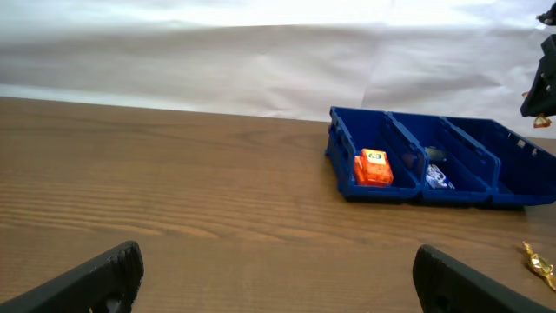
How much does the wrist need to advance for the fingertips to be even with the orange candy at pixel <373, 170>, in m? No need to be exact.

0.28 metres.

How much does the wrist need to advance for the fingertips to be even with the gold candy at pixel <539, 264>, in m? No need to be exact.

0.17 metres.

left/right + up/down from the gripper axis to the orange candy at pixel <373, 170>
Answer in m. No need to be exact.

Right: 0.12 metres / down: 0.12 metres.

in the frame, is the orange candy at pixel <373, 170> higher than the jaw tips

Yes.

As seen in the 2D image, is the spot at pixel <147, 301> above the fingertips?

No.

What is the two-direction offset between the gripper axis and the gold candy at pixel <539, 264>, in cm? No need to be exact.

Right: 29 centimetres / down: 17 centimetres.

